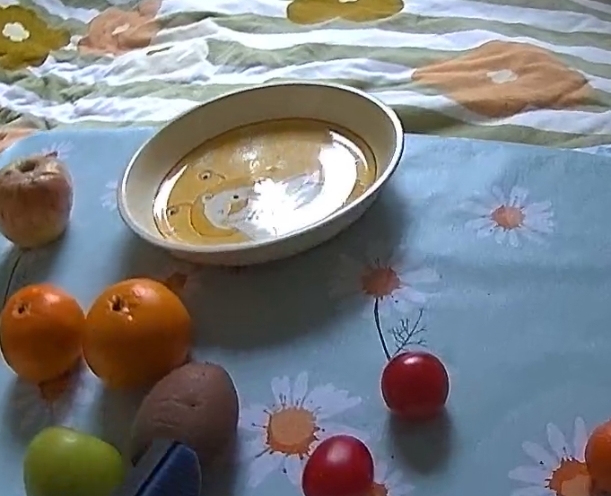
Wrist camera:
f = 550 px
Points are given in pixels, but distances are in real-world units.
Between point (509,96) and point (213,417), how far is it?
70.6 centimetres

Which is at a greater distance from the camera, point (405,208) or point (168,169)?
Point (168,169)

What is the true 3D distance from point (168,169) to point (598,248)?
31.5 centimetres

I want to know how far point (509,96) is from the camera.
77.0 centimetres

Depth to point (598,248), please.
30.3 centimetres

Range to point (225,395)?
24.6 centimetres

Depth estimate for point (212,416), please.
23.4 centimetres

